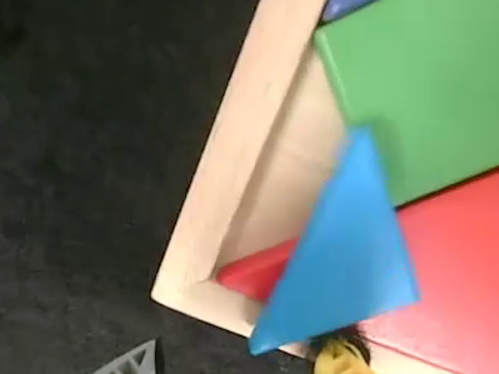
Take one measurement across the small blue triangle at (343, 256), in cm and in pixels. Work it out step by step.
True size ≈ 2.3 cm
Edges: (302, 236), (418, 292)
Size in the image = √((418 - 302)² + (292 - 236)²) = 129 px
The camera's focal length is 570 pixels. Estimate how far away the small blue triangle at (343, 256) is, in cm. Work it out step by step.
Distance from the camera = focal length × true size / size in the image = 570 × 2.3 / 129 = 10.2 cm
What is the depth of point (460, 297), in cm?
11.2
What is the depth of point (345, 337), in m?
0.118
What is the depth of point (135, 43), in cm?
10.3
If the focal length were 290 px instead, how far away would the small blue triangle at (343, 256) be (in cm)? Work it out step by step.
Distance from the camera = focal length × true size / size in the image = 290 × 2.3 / 129 = 5.2 cm
